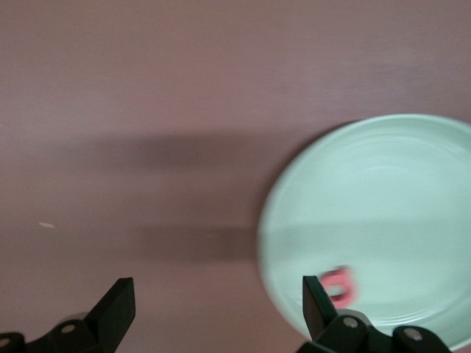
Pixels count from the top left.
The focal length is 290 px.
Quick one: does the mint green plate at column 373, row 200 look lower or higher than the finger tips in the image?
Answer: higher
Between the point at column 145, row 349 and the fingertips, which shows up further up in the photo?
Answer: the fingertips
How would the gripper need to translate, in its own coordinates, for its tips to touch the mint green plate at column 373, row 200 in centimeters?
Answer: right by 12.2 centimeters, up by 3.3 centimeters, forward by 6.9 centimeters
